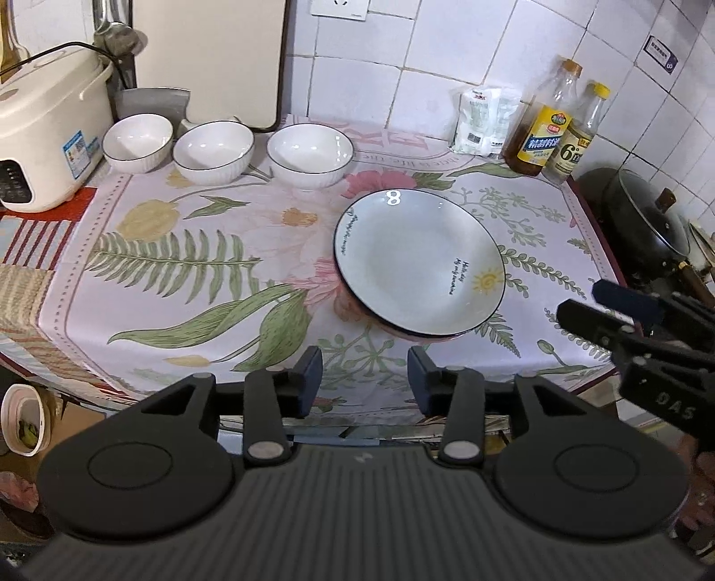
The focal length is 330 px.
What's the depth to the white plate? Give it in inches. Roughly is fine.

15

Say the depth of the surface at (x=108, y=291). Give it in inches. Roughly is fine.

12

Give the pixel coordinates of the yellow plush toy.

no yellow plush toy visible

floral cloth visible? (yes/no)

yes

